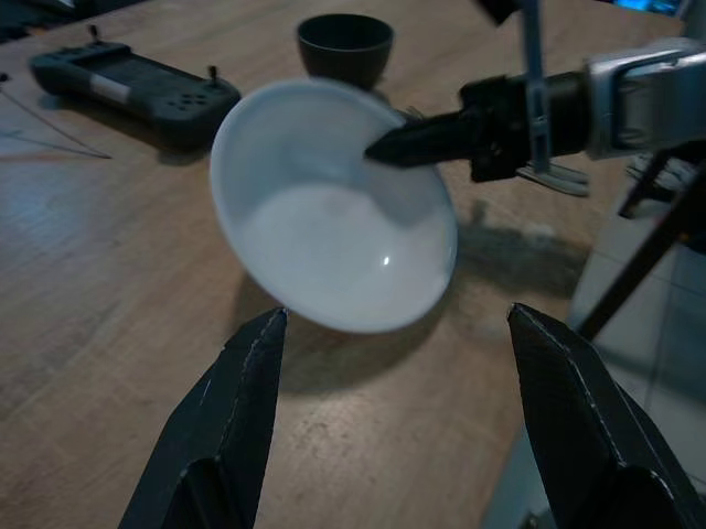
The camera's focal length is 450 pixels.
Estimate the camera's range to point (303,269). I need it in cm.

It's about 26.6 centimetres away.

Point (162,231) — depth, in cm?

The depth is 32.1 centimetres.

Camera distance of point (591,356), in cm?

The depth is 8.3 centimetres.

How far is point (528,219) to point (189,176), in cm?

It comes to 27.4 centimetres.

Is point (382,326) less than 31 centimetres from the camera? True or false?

True

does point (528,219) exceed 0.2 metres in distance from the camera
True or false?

True

